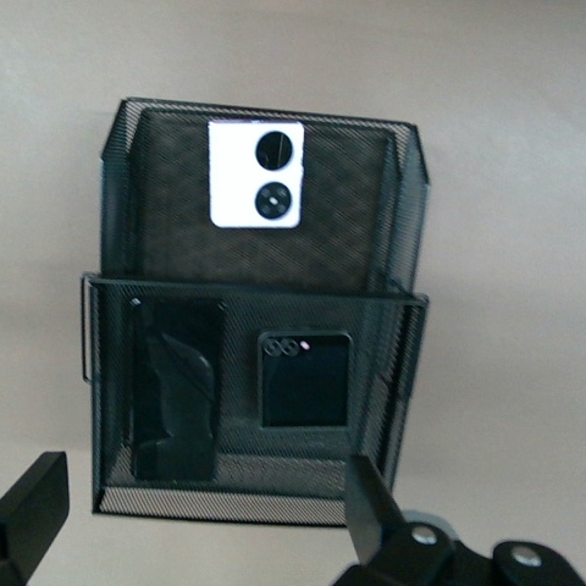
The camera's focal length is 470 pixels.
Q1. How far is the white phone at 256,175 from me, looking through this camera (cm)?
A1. 38.4cm

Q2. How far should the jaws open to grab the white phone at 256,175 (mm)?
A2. 77mm

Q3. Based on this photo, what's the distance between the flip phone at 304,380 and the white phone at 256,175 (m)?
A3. 0.168m

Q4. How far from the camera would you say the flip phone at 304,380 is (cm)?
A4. 36.8cm

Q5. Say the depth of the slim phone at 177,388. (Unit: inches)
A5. 14.9in

